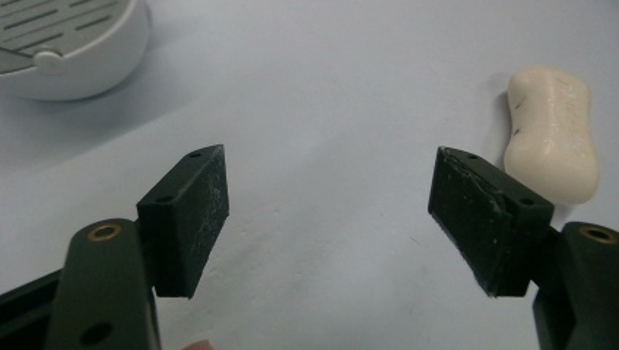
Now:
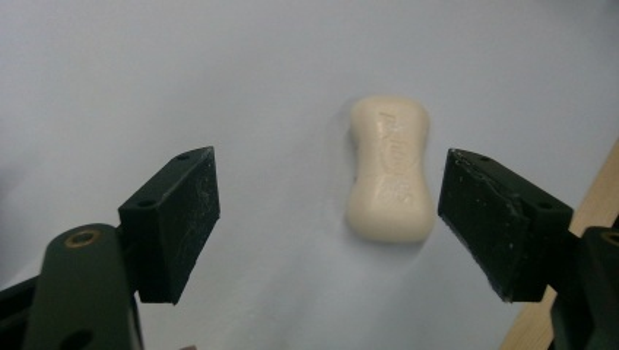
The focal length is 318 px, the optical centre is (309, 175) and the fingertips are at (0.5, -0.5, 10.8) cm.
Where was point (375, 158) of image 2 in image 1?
[550, 114]
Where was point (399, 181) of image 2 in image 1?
[574, 138]
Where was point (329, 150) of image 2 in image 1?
[479, 108]
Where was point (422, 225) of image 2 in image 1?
[594, 180]
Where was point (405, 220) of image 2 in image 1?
[581, 172]
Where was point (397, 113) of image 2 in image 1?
[571, 81]
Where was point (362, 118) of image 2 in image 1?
[534, 80]
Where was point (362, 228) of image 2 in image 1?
[532, 171]
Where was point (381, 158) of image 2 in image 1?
[555, 115]
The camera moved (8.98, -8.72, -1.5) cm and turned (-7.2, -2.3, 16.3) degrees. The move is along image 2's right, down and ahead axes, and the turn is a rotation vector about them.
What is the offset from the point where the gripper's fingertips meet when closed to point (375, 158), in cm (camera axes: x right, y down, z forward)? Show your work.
Same point in image 1: (550, 114)
Lens distortion: small
With the camera's turn undone = (550, 114) rotated by (7.2, 2.3, -16.3) degrees = (548, -4)
Disparity in x = 548 - 375 = 173 px
Pixels from centre = 548 - 309 = 239 px
Depth = (focal length · move right - pixels from centre · move ahead) / disparity = (318 · 8.98 - 239 · (-1.5)) / 173 = (2855.64 - (-358.5)) / 173 = 3214.14 / 173 = 18.6 cm
Right of the camera = (x - centre x) · depth / focal length = (375 - 309) · 18.6 / 318 = 3.9 cm
Down from the camera = (y - centre y) · depth / focal length = (158 - 175) · 18.6 / 318 = -1.0 cm
Offset = (right, down, depth) - fingertips = (3.9, -1.0, 18.6) - (0.5, -0.5, 10.8) = (3.4, -0.5, 7.8) cm
Would the fingertips close on that exact spot? no
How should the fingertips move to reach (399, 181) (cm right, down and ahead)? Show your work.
Same point in image 1: (574, 138)
Lens distortion: small
With the camera's turn undone = (574, 138) rotated by (7.2, 2.3, -16.3) degrees = (578, 14)
Disparity in x = 578 - 399 = 179 px
Pixels from centre = 578 - 309 = 269 px
Depth = (focal length · move right - pixels from centre · move ahead) / disparity = (318 · 8.98 - 269 · (-1.5)) / 179 = (2855.64 - (-403.5)) / 179 = 3259.14 / 179 = 18.2 cm
Right of the camera = (x - centre x) · depth / focal length = (399 - 309) · 18.2 / 318 = 5.2 cm
Down from the camera = (y - centre y) · depth / focal length = (181 - 175) · 18.2 / 318 = 0.3 cm
Offset = (right, down, depth) - fingertips = (5.2, 0.3, 18.2) - (0.5, -0.5, 10.8) = (4.7, 0.8, 7.4) cm
Would the fingertips close on that exact spot? no
